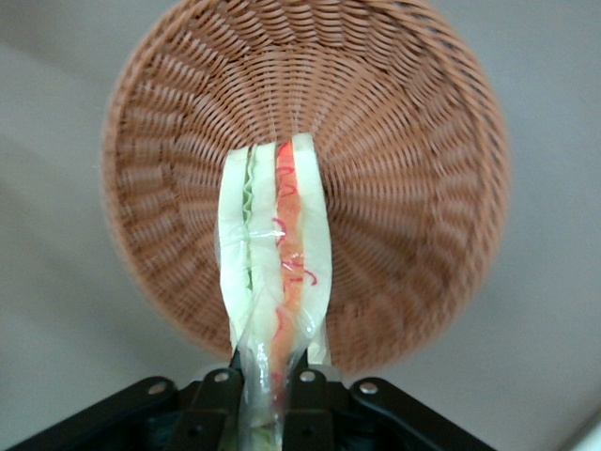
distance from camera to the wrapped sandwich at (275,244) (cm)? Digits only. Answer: 15.7
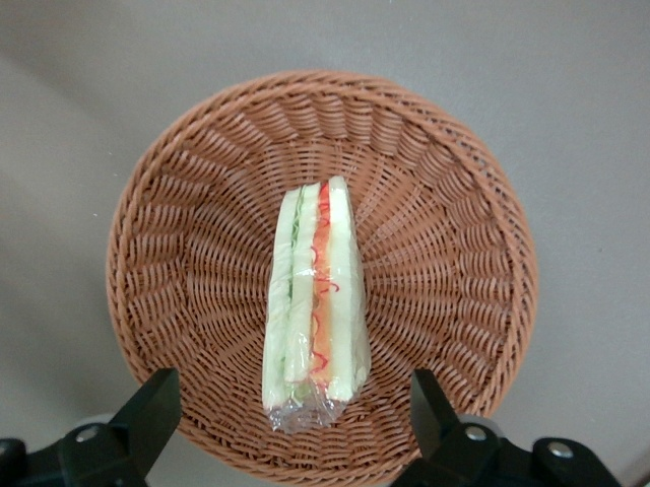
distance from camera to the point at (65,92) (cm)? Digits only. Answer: 31.2
